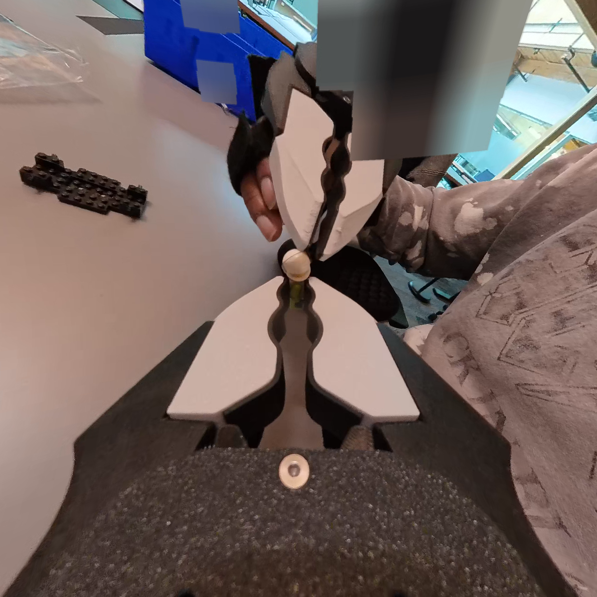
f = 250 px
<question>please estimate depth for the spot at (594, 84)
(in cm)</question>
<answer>373.7</answer>
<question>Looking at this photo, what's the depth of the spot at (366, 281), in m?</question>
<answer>0.345</answer>
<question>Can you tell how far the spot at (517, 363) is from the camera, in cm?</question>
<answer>20.9</answer>
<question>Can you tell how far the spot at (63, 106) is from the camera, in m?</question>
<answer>0.278</answer>
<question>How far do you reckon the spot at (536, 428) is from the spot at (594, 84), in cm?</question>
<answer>643.3</answer>
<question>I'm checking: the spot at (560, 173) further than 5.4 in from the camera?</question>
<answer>Yes.</answer>
